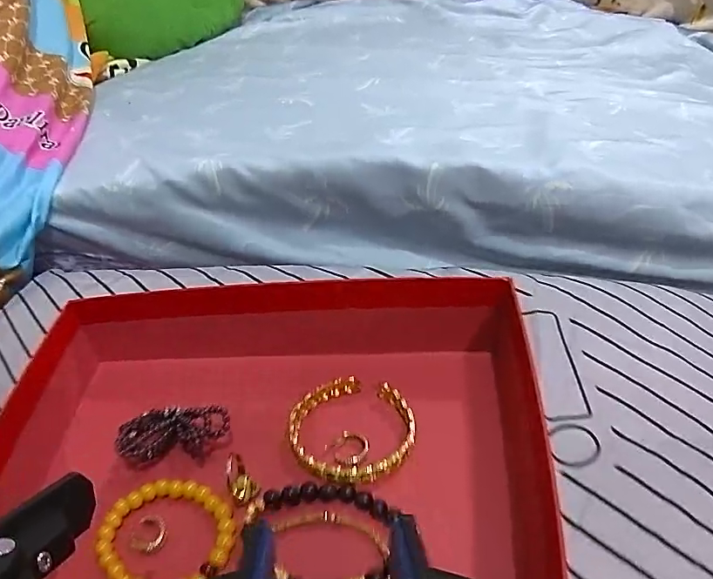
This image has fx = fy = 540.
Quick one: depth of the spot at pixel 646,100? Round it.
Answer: It's about 0.52 meters away.
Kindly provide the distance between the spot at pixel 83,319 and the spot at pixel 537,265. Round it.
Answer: Close to 0.32 meters.
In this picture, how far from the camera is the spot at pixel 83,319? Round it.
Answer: It's roughly 0.28 meters from the lens.
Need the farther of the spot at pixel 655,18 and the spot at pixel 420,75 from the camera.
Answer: Looks like the spot at pixel 655,18.
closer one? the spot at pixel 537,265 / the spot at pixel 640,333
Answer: The spot at pixel 640,333.
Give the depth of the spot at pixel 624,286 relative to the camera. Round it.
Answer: The depth is 0.31 meters.
